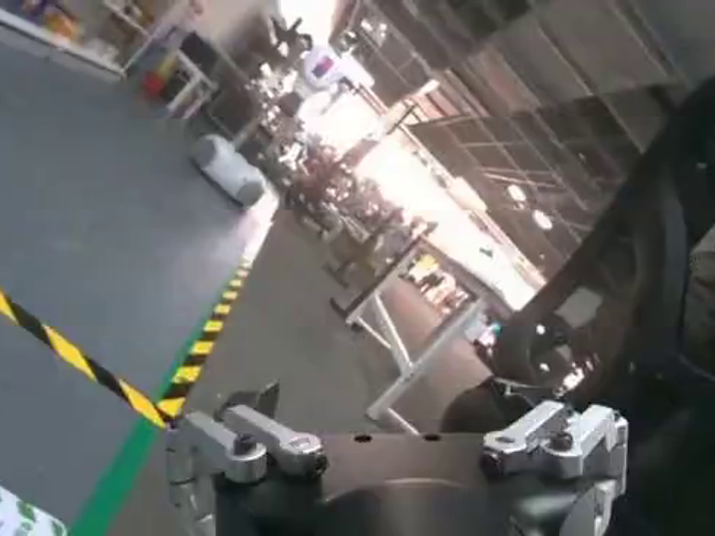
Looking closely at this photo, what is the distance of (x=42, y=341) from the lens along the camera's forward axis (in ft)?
3.16

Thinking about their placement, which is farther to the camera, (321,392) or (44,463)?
(321,392)

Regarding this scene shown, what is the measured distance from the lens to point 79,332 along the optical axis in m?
1.07

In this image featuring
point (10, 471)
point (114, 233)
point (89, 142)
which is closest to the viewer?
point (10, 471)

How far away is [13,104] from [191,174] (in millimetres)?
1527

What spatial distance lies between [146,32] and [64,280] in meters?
3.15

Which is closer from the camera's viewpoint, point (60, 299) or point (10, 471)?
point (10, 471)

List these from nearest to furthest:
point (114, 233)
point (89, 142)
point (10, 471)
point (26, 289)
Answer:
point (10, 471) < point (26, 289) < point (114, 233) < point (89, 142)

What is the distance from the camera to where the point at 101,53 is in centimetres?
330.1

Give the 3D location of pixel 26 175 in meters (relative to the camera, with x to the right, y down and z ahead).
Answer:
(-1.012, -0.282, 1.489)

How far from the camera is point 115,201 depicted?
74.16 inches

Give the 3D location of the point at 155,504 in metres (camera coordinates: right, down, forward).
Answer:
(-0.359, 0.419, 0.848)

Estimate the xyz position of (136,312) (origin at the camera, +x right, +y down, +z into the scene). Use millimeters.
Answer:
(-609, 123, 1333)

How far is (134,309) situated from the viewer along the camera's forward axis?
1.34 meters

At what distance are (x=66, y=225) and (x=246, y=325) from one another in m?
0.72

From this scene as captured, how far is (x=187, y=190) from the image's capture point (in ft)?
9.62

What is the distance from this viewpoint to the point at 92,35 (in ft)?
10.19

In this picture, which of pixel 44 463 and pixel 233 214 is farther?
pixel 233 214

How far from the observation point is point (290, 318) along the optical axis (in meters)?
2.46

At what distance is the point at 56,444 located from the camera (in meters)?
0.79

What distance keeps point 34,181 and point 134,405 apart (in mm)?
900

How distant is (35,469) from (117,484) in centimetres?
13.7

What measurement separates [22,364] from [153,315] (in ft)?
1.70
